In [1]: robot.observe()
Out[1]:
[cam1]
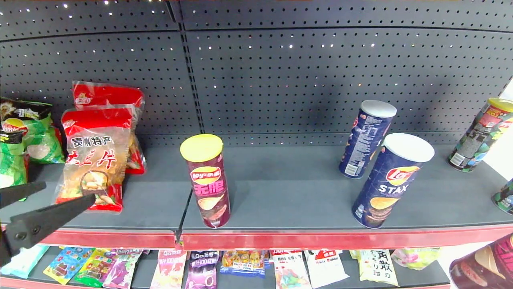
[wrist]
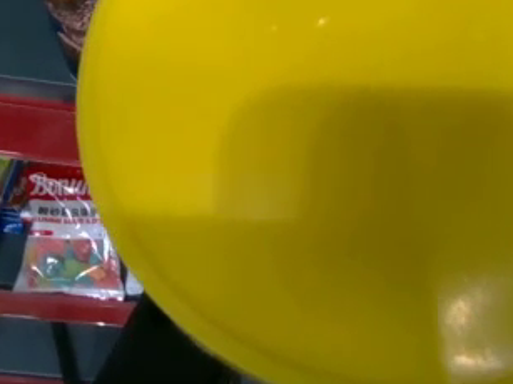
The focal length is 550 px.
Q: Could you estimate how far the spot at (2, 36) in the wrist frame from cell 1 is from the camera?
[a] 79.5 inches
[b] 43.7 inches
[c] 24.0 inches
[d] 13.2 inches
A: [d] 13.2 inches
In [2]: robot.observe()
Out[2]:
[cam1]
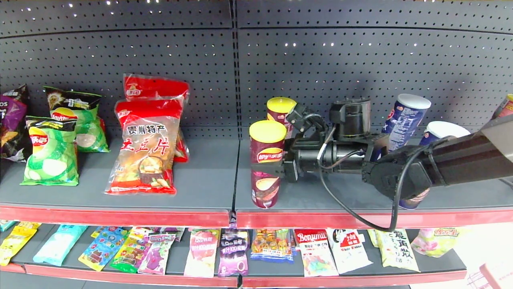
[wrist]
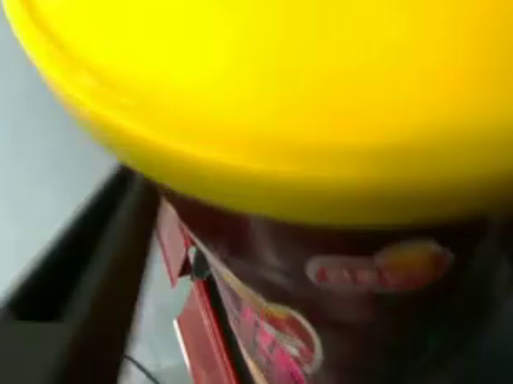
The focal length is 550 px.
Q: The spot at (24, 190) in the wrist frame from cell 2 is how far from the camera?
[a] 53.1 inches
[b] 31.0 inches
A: [a] 53.1 inches
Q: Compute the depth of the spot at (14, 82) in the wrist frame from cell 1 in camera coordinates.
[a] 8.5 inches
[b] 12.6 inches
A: [b] 12.6 inches
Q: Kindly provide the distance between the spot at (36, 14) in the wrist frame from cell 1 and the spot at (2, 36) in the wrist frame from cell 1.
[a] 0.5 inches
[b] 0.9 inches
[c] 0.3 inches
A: [b] 0.9 inches
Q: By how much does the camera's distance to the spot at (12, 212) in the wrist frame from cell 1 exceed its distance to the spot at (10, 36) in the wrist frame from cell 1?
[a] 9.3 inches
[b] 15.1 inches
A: [b] 15.1 inches
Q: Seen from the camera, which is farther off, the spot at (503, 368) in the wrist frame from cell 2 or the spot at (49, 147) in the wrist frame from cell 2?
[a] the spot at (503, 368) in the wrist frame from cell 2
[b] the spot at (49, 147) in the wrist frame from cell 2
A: [b] the spot at (49, 147) in the wrist frame from cell 2
